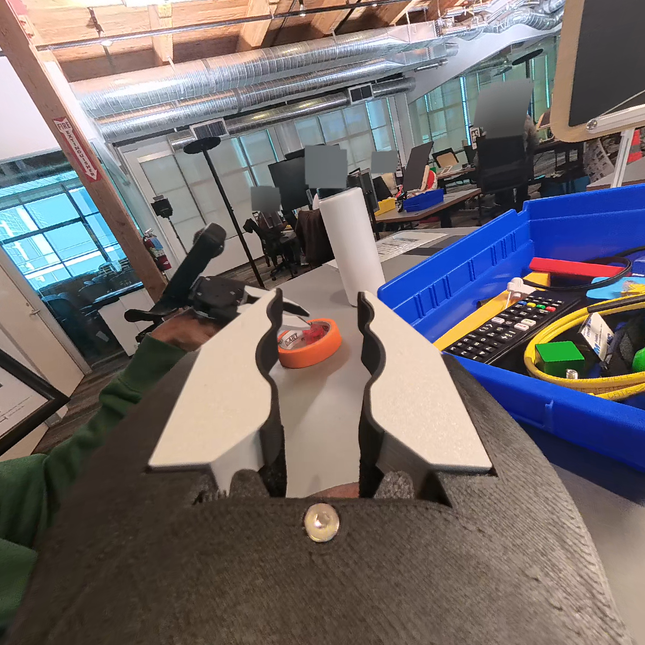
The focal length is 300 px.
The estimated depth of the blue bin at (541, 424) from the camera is 0.184 m.
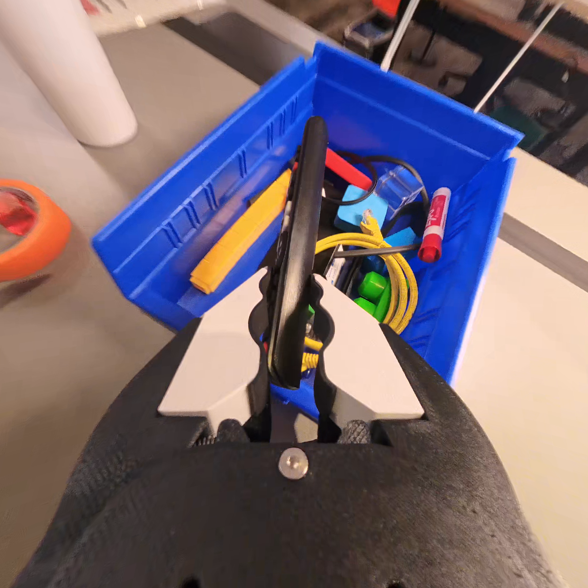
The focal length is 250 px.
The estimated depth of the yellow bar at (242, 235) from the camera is 0.244 m.
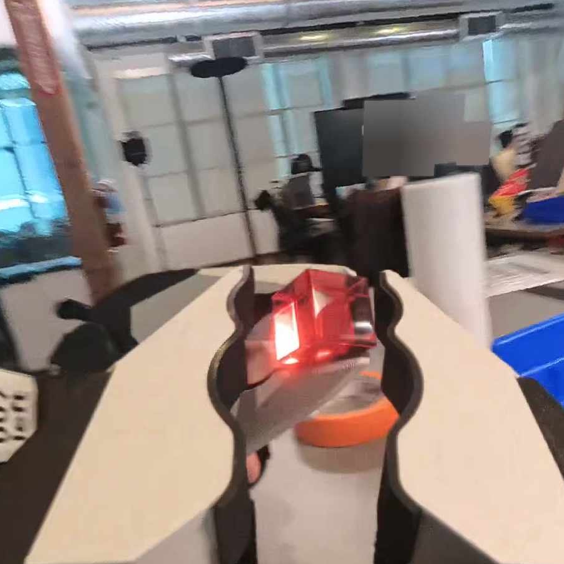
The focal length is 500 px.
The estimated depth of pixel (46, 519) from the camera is 0.068 m.
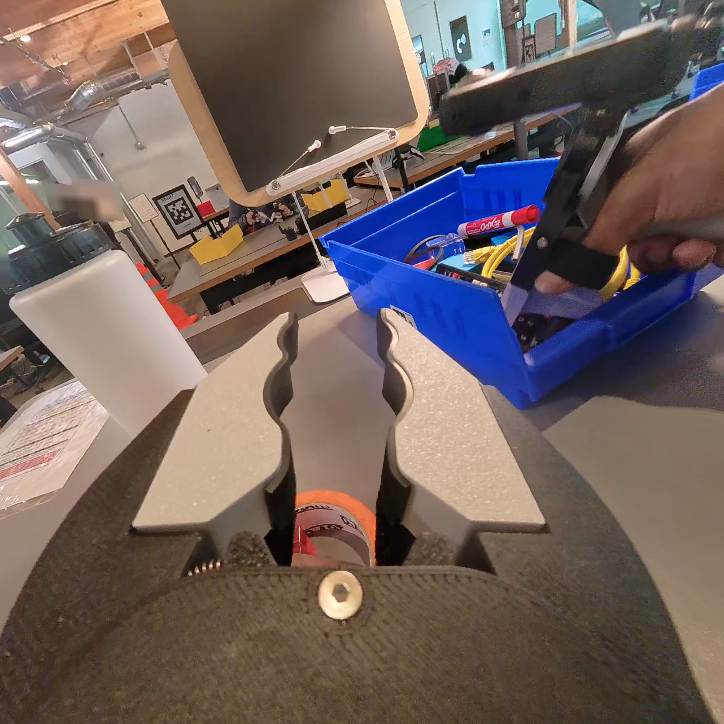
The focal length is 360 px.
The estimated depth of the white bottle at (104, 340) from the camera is 0.214 m.
